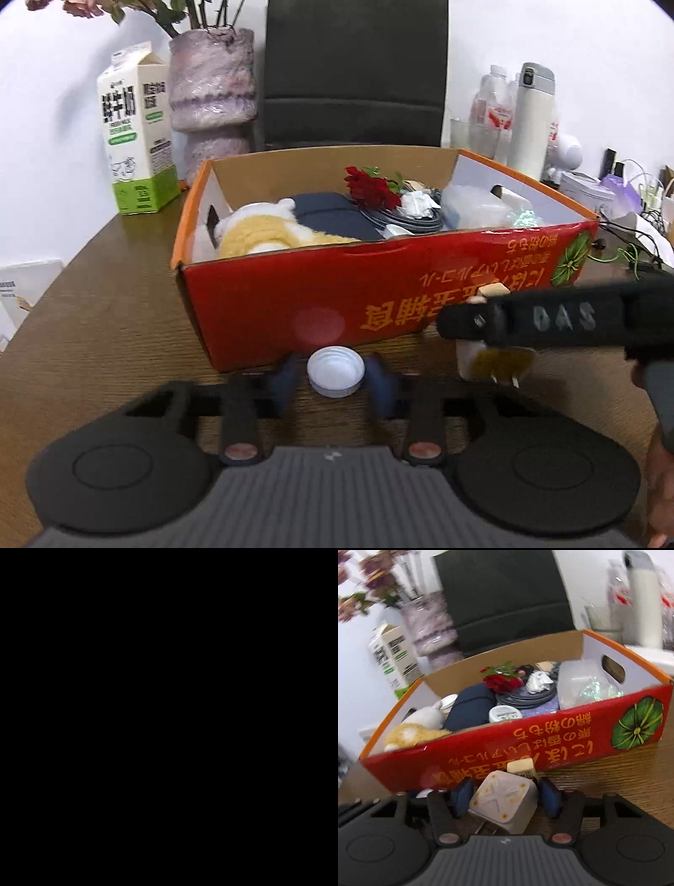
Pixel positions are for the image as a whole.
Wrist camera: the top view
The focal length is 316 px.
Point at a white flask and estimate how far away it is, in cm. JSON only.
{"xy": [533, 118], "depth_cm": 36.4}
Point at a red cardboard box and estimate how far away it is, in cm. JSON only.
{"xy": [295, 304], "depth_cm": 14.8}
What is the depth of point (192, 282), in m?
0.12
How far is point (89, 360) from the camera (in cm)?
16.0
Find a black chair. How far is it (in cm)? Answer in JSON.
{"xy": [354, 72], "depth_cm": 35.3}
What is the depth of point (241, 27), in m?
0.33
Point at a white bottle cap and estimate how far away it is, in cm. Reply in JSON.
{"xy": [336, 371], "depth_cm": 15.0}
